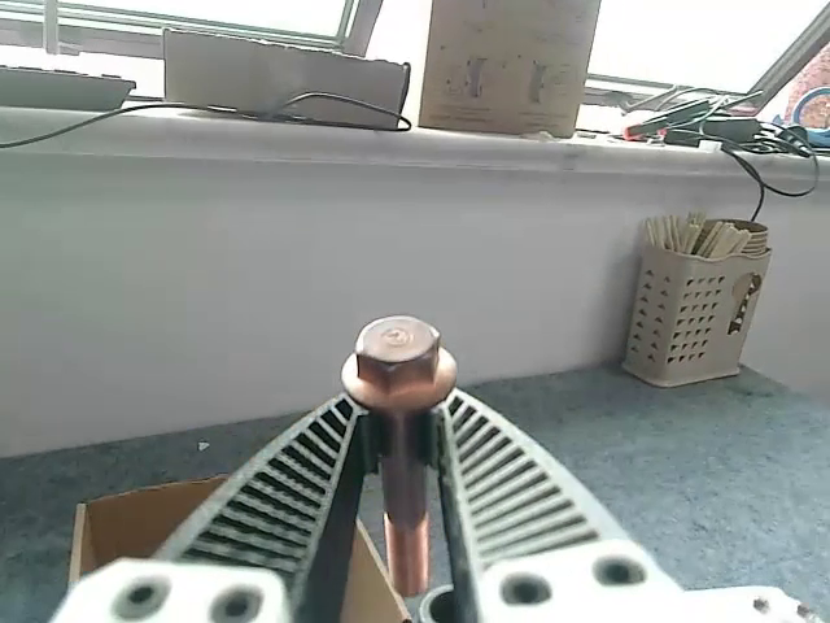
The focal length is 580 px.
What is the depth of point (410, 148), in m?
0.48
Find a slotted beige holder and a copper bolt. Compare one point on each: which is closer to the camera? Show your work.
Slotted beige holder: at (693, 310), depth ≈ 64.4 cm
Copper bolt: at (401, 441), depth ≈ 12.1 cm
Compare the depths: 12.1 < 64.4
Closer to the camera: copper bolt
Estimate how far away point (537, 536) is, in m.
0.09
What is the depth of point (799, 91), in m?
0.83
